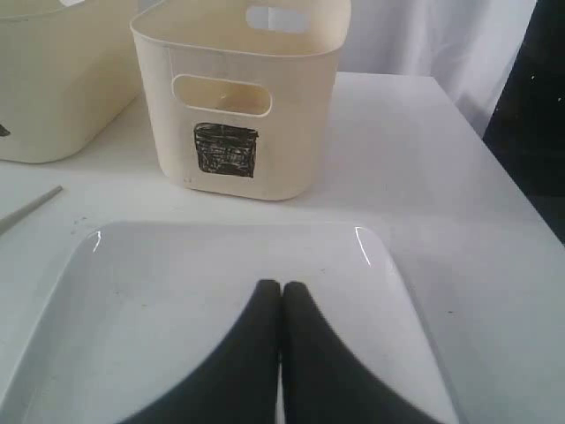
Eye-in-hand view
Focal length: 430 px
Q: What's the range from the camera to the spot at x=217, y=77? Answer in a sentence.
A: By my estimate, the spot at x=217, y=77 is 33.6cm from the camera.
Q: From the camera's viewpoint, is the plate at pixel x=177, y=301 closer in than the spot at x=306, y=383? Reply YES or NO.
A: NO
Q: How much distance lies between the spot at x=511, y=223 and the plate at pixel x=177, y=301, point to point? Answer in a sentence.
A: The spot at x=511, y=223 and the plate at pixel x=177, y=301 sit about 31.3cm from each other.
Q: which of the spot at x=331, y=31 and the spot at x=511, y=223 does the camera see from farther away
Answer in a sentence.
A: Between the spot at x=511, y=223 and the spot at x=331, y=31, the one that lies farther from the camera is the spot at x=331, y=31.
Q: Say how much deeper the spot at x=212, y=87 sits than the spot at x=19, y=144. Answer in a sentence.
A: Taking the spot at x=19, y=144 as the reference, the spot at x=212, y=87 is farther away by 10.4cm.
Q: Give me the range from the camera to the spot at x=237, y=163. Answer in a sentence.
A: Along the camera's viewing axis, the spot at x=237, y=163 is 40.2cm out.
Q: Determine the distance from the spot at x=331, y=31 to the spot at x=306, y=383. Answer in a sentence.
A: The 3D distance between the spot at x=331, y=31 and the spot at x=306, y=383 comes to 47.3cm.
